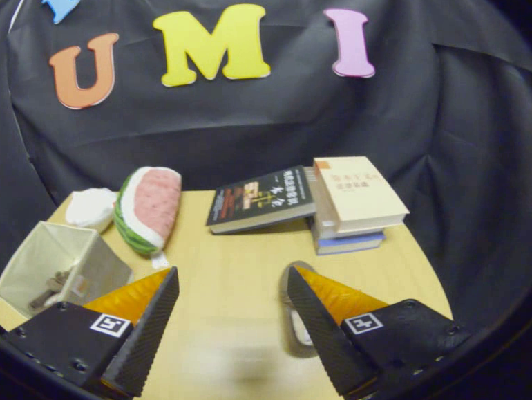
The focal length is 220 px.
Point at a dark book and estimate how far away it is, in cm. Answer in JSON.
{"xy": [269, 199], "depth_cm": 52.9}
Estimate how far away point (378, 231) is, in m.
0.420
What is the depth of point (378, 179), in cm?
47.6
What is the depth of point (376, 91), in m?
0.660
